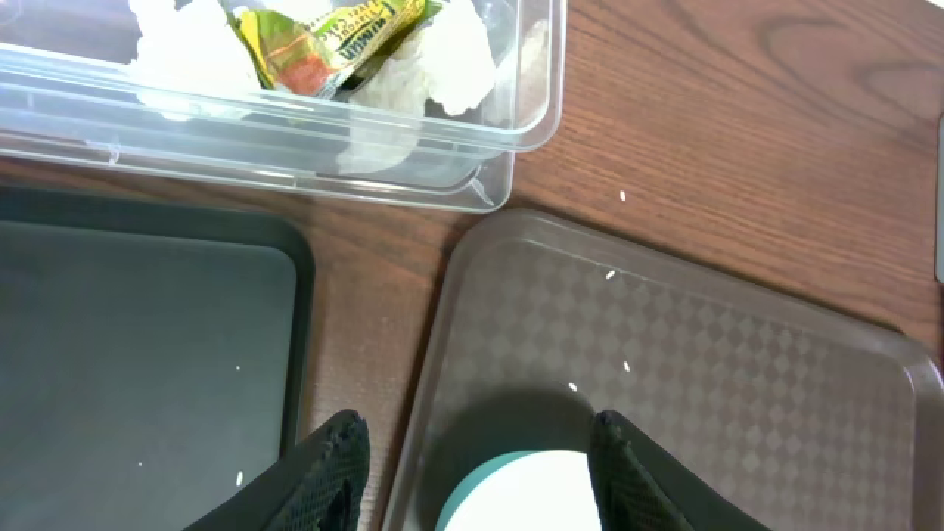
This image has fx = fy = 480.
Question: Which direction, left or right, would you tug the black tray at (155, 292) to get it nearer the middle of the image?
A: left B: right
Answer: B: right

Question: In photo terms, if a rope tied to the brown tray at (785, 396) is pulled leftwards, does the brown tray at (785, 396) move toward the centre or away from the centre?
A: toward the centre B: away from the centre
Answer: A: toward the centre

